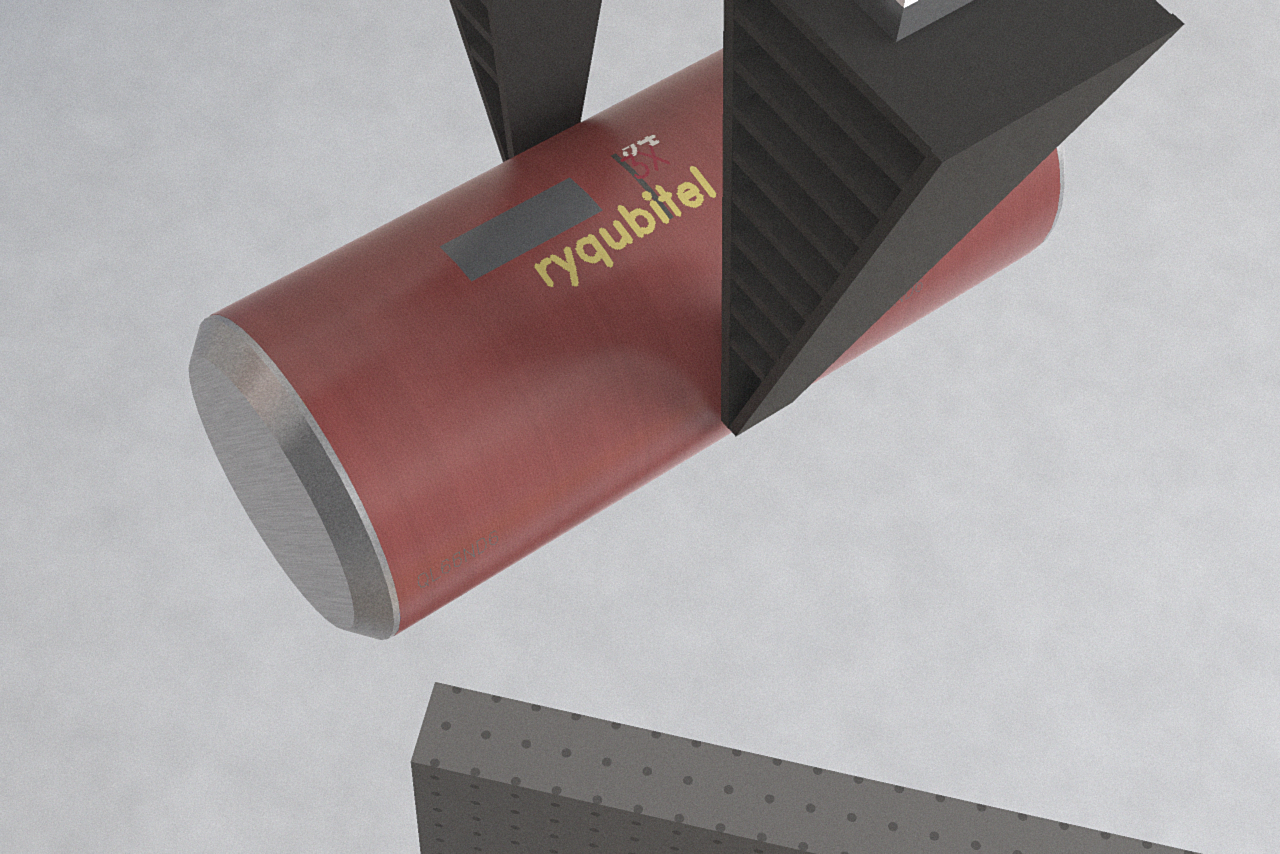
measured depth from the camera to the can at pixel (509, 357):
29.3 centimeters
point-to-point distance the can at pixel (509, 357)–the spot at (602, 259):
2.0 centimeters
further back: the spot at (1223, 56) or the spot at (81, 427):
The spot at (1223, 56)
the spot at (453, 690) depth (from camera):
48.0 centimeters
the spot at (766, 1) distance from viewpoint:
23.3 centimeters
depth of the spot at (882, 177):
23.2 centimeters
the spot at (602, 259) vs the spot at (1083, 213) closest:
The spot at (602, 259)
